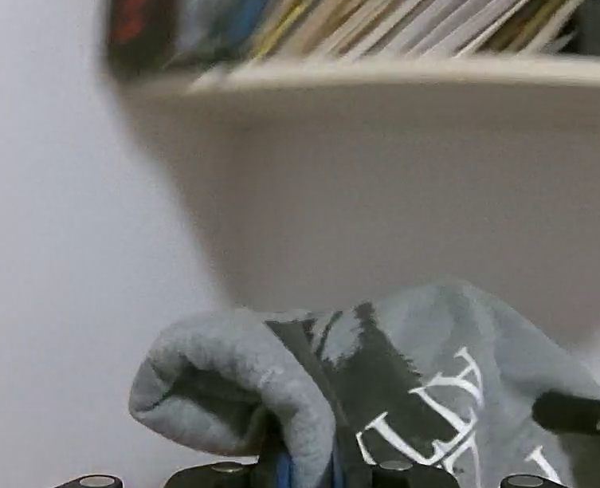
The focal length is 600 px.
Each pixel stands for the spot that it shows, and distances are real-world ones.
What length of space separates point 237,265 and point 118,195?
0.626 ft

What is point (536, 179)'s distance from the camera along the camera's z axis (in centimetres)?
57.0

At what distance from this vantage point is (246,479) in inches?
4.11

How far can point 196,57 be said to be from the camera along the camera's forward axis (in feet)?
1.326

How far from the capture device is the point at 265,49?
429mm

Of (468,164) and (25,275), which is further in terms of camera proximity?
(468,164)

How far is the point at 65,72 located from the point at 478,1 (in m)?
0.287

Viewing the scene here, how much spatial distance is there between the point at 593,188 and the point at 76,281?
0.482m

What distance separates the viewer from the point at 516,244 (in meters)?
0.581

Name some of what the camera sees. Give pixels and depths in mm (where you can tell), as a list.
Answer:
- cream wall shelf [458,85]: 390 mm
- grey T-shirt [450,380]

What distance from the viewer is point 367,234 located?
630 mm

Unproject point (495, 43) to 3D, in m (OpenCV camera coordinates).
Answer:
(0.138, -0.145, 0.396)

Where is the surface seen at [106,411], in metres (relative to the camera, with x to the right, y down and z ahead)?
(-0.137, 0.116, 0.396)

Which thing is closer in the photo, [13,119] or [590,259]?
[13,119]

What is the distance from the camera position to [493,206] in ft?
1.925

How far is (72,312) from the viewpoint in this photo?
367 millimetres

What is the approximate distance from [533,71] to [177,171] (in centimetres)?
28.5

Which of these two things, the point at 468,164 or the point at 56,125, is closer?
the point at 56,125
